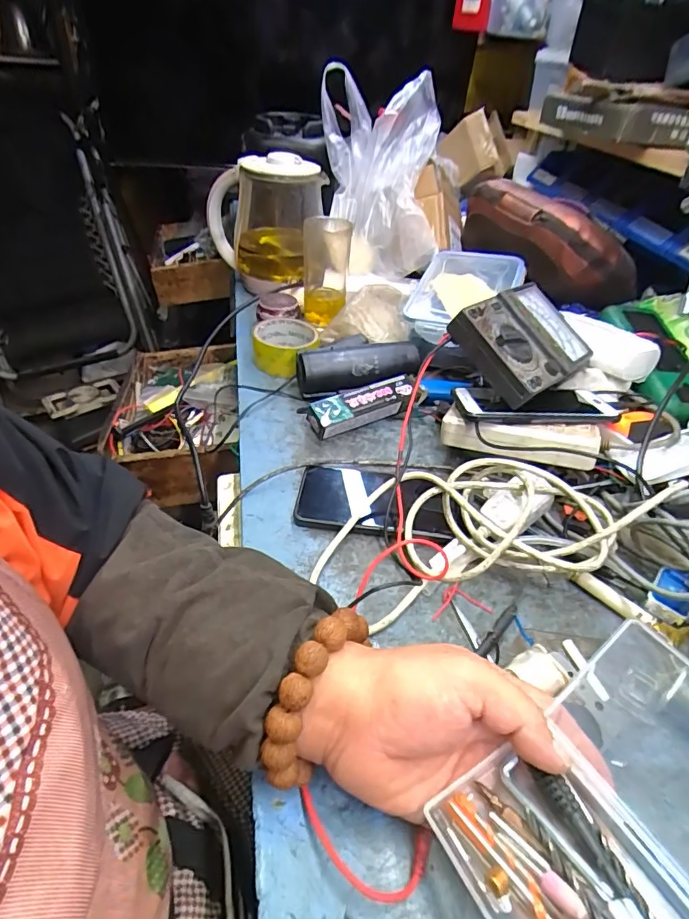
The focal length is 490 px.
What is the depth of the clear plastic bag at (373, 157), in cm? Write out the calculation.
Opposite edges: (350, 72), (350, 275)
Physical size ~ 30.1 cm
Apparent size = 275 - 72 = 203 px
Distance = focal length * physical size / apparent size = 490 * 30.1 / 203 = 72.7 cm
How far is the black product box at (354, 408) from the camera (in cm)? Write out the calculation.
Opposite edges: (308, 421), (413, 385)
Physical size ~ 12.9 cm
Apparent size = sqrt((413 - 308)**2 + (421 - 385)**2) = 111 px
Distance = focal length * physical size / apparent size = 490 * 12.9 / 111 = 56.9 cm
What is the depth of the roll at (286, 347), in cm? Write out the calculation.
Opposite edges: (252, 341), (317, 341)
Physical size ~ 8.9 cm
Apparent size = 317 - 252 = 65 px
Distance = focal length * physical size / apparent size = 490 * 8.9 / 65 = 67.1 cm
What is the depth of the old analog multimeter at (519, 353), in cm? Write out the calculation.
Opposite edges: (484, 299), (555, 386)
Physical size ~ 12.0 cm
Apparent size = sqrt((555 - 484)**2 + (386 - 299)**2) = 112 px
Distance = focal length * physical size / apparent size = 490 * 12.0 / 112 = 52.5 cm
